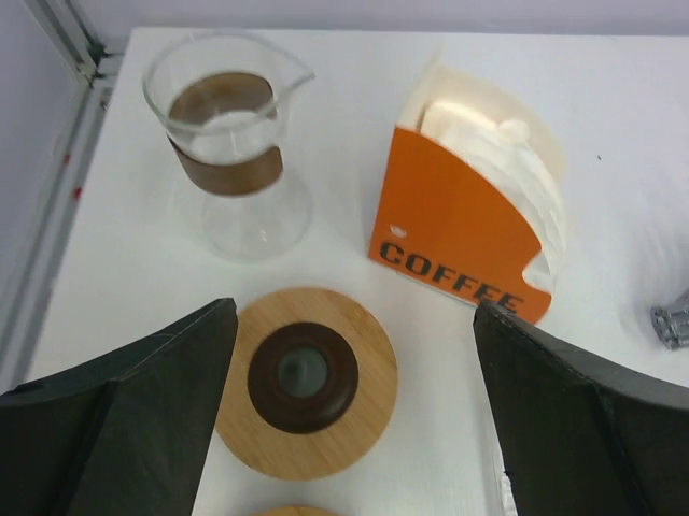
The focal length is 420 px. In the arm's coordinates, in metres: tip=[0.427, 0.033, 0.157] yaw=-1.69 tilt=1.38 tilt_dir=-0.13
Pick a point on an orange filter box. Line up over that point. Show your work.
Orange filter box: at (472, 220)
Where the gripper would land: (347, 388)
Gap right in the picture ~ 0.066 m
Gap up in the picture ~ 0.074 m
Picture right, in the arm's axes = (cos(yaw), sin(yaw)) = (cos(-1.69), sin(-1.69)) = (-0.119, -0.993)
Picture up, in the arm's axes = (-sin(yaw), cos(yaw)) = (0.993, -0.119)
Move = gap right * picture right + gap up * picture up = 0.066 * (-0.119, -0.993) + 0.074 * (0.993, -0.119) = (0.066, -0.074) m
New position = tip + move = (0.427, 0.033) + (0.066, -0.074) = (0.493, -0.041) m
Length of the move = sqrt(0.066**2 + (-0.074)**2) = 0.099 m
Lined up before the move (within 0.02 m)? 0.099 >= 0.02, so no
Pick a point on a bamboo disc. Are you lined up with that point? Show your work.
Bamboo disc: at (285, 456)
Where the gripper would land: (347, 388)
Gap right in the picture ~ -0.036 m
Gap up in the picture ~ -0.038 m
Picture right, in the arm's axes = (cos(yaw), sin(yaw)) = (cos(-1.69), sin(-1.69)) = (-0.119, -0.993)
Picture up, in the arm's axes = (-sin(yaw), cos(yaw)) = (0.993, -0.119)
Move = gap right * picture right + gap up * picture up = -0.036 * (-0.119, -0.993) + (-0.038) * (0.993, -0.119) = (-0.033, 0.040) m
New position = tip + move = (0.427, 0.033) + (-0.033, 0.040) = (0.394, 0.073) m
Length of the move = sqrt((-0.033)**2 + 0.040**2) = 0.052 m
Lined up (within 0.02 m)? 0.052 >= 0.02, so no
